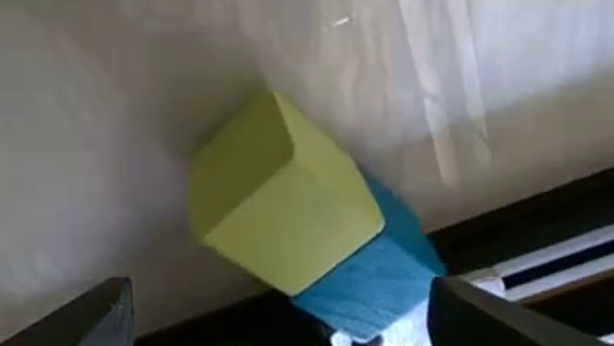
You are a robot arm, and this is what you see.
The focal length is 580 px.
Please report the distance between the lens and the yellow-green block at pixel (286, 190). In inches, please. Its depth is about 4.6 inches.
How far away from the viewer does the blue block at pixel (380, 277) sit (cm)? It's 14.2 centimetres away.
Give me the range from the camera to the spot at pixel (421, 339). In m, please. The camera is 0.171 metres from the spot at pixel (421, 339).
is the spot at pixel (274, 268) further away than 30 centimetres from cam No.
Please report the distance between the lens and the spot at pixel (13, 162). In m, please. About 0.132 metres from the camera.
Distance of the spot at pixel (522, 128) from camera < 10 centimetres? No.
